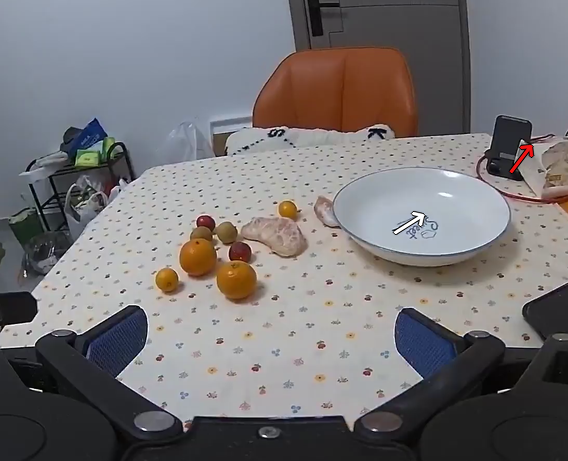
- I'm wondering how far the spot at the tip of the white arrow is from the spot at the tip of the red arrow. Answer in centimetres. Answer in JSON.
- {"result_cm": 20.4}
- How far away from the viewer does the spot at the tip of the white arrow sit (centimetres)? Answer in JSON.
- {"result_cm": 45.9}
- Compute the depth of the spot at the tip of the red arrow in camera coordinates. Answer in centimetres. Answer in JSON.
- {"result_cm": 46.0}
